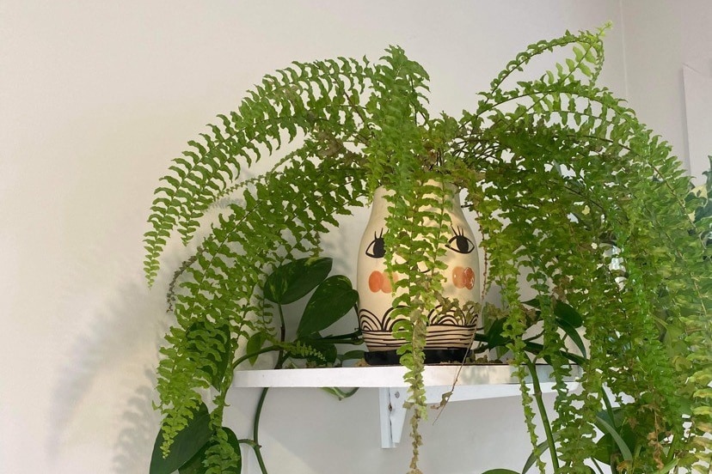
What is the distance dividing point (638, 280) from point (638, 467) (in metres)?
0.21

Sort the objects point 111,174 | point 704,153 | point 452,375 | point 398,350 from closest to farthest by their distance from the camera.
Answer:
1. point 398,350
2. point 452,375
3. point 111,174
4. point 704,153

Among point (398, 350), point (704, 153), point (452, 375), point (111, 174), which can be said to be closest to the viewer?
point (398, 350)

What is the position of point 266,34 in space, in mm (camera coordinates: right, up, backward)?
(-145, 326, -1083)

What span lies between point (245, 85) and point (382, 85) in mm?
335

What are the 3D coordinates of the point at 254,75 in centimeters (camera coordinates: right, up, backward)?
(-16, 25, -106)

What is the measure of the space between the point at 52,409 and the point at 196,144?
34cm

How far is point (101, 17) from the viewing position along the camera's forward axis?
0.88m

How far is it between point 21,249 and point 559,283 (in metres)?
0.63

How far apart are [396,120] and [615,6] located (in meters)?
1.80

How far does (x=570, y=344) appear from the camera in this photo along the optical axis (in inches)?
60.2

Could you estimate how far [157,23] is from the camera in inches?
37.1

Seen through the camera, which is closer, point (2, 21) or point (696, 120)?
point (2, 21)

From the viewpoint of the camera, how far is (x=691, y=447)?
641 millimetres

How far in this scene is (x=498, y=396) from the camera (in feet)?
3.84

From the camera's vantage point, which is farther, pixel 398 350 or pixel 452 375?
pixel 452 375

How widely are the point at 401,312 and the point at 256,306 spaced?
38cm

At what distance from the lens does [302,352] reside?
916 millimetres

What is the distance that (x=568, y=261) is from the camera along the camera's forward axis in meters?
0.77

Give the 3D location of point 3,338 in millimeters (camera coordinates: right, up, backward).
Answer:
(-389, -112, -742)

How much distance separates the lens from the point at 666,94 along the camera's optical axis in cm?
205

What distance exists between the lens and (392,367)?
719 millimetres

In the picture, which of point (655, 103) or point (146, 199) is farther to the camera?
point (655, 103)
